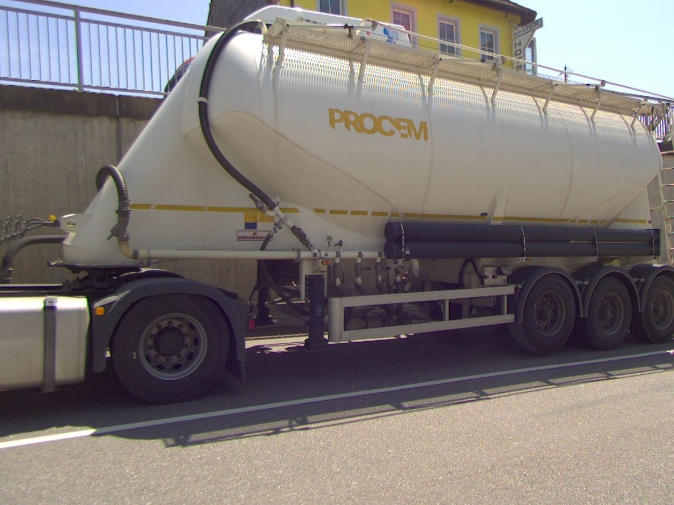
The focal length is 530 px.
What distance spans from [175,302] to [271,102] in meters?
2.19

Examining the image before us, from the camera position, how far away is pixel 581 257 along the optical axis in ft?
26.4

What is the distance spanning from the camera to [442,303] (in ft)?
29.9

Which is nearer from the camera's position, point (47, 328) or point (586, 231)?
point (47, 328)

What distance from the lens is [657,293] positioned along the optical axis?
26.7 ft

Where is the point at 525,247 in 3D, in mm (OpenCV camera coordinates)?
(2542, -67, 6961)

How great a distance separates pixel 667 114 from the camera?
8563 millimetres

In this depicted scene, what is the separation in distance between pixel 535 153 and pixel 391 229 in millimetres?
2280

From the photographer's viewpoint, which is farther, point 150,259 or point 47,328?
point 150,259

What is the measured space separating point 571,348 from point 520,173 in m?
2.57

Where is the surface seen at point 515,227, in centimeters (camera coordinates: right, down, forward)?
(239, -33, 693)

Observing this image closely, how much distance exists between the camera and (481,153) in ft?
21.0

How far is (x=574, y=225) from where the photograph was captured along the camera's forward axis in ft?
24.5

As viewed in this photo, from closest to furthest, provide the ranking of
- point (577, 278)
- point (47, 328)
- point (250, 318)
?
point (47, 328) → point (250, 318) → point (577, 278)

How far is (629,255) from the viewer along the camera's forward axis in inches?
321

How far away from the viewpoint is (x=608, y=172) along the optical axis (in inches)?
295

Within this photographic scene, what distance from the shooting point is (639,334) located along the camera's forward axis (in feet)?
27.8

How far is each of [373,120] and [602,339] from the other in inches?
205

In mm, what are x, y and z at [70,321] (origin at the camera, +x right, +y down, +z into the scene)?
(-2200, 545, 4553)

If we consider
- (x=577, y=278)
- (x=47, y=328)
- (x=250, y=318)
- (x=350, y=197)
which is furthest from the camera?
(x=577, y=278)

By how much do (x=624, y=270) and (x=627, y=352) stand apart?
1617mm

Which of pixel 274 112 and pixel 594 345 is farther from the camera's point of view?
pixel 594 345

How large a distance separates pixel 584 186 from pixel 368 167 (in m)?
3.56
